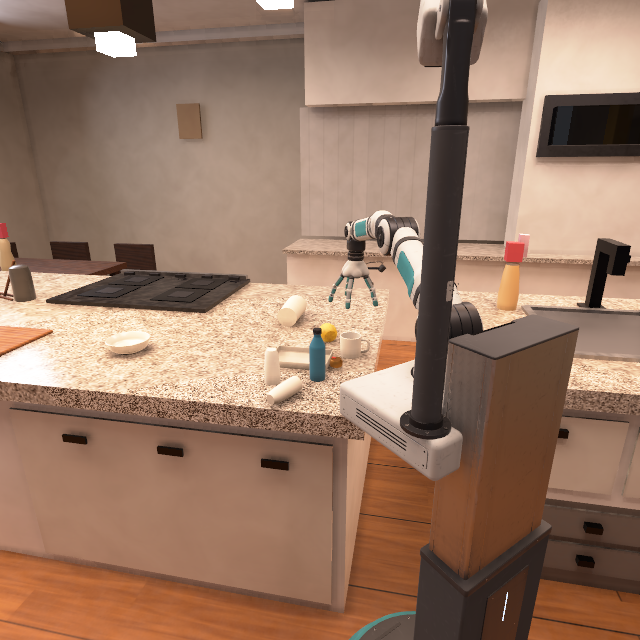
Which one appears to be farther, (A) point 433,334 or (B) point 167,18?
(B) point 167,18

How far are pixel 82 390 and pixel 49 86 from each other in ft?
19.443

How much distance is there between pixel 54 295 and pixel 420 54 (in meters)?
2.799

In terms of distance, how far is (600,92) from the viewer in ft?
12.083

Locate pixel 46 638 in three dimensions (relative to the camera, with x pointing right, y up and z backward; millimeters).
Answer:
(-1032, -1202, -1662)

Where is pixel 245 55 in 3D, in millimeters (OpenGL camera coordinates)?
(-871, 3092, -5149)

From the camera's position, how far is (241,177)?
561.1cm

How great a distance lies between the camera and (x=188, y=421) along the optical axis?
1602 mm

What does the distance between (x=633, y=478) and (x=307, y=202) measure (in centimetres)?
403.1

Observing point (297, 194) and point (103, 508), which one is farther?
point (297, 194)

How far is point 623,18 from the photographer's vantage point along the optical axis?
350.1 centimetres

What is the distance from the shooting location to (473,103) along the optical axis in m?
4.331

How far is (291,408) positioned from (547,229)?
3626 millimetres

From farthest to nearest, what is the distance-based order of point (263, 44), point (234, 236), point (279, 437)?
1. point (234, 236)
2. point (263, 44)
3. point (279, 437)

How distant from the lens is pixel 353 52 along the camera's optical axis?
166.75 inches

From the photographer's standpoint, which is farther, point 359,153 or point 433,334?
point 359,153

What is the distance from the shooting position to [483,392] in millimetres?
733

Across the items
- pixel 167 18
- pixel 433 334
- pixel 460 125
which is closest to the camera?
pixel 460 125

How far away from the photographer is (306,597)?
175.0 centimetres

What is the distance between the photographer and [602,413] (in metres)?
1.620

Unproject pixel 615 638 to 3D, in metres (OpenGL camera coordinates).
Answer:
(1.113, -1.200, -1.659)

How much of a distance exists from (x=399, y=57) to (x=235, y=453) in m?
4.075

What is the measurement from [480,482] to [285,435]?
34.12 inches
